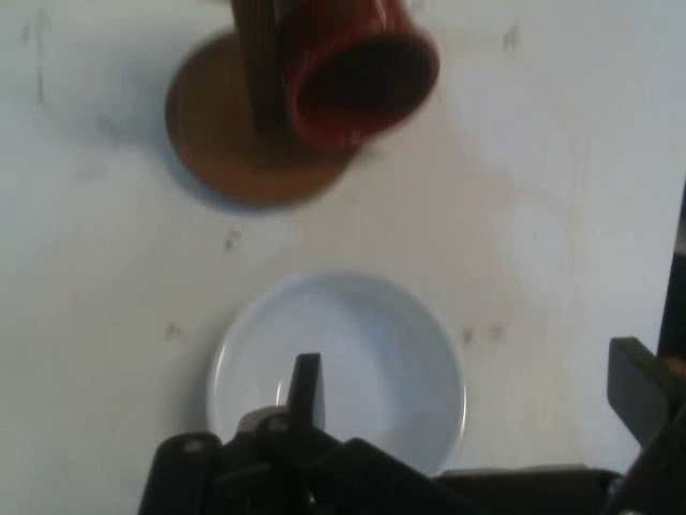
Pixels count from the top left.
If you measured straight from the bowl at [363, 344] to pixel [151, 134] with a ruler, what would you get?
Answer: 22.2 centimetres
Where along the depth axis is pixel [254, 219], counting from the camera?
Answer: 45.7 centimetres
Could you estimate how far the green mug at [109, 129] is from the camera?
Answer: I can't see the green mug here.
